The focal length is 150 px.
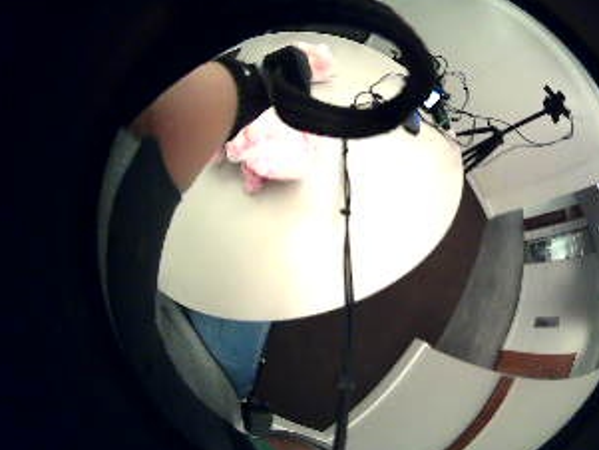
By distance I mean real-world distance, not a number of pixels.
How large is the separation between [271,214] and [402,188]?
0.25 m

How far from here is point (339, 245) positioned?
0.707ft

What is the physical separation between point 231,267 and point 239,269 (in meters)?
0.01

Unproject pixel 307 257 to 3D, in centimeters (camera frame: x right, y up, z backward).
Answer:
(1.0, -4.6, -21.2)

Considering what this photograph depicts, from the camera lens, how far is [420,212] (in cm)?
23.6

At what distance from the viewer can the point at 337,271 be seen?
20.6 centimetres

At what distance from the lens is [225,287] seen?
0.20 meters

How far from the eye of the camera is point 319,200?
0.23 meters

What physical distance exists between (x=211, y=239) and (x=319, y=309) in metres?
0.19

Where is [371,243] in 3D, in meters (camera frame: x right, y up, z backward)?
(0.111, -0.030, -0.218)

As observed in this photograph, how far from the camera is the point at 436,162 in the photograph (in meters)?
0.27

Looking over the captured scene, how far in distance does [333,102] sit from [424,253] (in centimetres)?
39.5

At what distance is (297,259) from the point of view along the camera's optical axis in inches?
8.36

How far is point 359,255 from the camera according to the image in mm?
213

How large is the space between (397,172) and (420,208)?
0.297ft

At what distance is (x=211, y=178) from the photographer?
0.803ft

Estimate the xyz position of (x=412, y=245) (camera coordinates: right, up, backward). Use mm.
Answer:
(200, -39, -218)

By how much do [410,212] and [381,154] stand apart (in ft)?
0.45
